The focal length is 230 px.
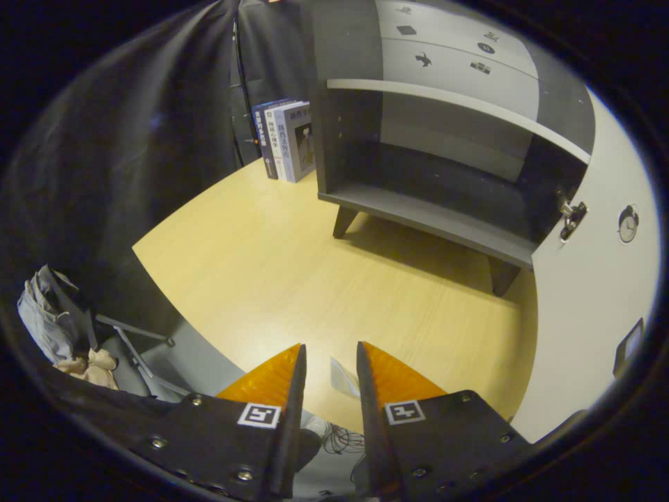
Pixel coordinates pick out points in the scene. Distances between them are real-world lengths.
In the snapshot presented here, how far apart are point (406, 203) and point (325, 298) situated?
0.202 metres

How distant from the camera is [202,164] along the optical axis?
0.754 metres

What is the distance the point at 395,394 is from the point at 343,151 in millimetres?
354

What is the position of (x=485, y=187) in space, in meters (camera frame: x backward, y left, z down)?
(-0.353, -0.289, -0.143)

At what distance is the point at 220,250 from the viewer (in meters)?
0.431

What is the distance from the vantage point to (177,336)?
3.461ft

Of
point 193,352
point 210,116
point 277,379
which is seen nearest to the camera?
point 277,379

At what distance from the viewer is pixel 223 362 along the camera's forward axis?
0.993 metres

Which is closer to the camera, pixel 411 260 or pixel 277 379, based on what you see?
pixel 277 379

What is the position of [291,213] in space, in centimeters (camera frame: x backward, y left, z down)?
(-50.3, 9.6, -9.9)

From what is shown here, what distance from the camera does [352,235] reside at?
1.437 feet

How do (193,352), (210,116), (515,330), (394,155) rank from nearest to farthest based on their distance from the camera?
1. (515,330)
2. (394,155)
3. (210,116)
4. (193,352)

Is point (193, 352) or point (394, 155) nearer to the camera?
point (394, 155)

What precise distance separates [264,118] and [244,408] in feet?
1.987

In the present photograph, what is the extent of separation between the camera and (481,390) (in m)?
0.217

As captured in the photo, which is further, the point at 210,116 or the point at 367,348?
the point at 210,116

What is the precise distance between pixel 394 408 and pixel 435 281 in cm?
32.5

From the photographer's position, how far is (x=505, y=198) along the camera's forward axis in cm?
33.0

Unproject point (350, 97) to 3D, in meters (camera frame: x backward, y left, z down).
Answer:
(-0.271, -0.025, -0.267)

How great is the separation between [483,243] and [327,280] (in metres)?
0.247

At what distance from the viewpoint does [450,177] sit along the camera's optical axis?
372 mm

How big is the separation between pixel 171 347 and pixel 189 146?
49.64 inches

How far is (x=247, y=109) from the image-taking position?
2.363 feet
